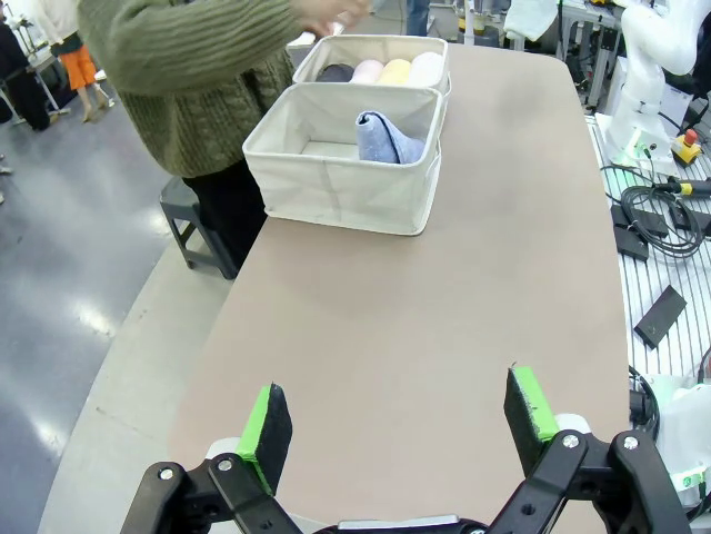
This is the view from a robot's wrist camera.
Query: Could you estimate how far the spot at (226, 273) is from the camera? In millimeters, please.
Result: It's about 1669 mm away.
Query: Could you estimate how far the spot at (124, 37) is from the camera? In millimeters, please.
Result: It's about 417 mm away.
Query: Could you estimate how far the spot at (679, 434) is from the camera? In millimeters, please.
Result: It's about 434 mm away.
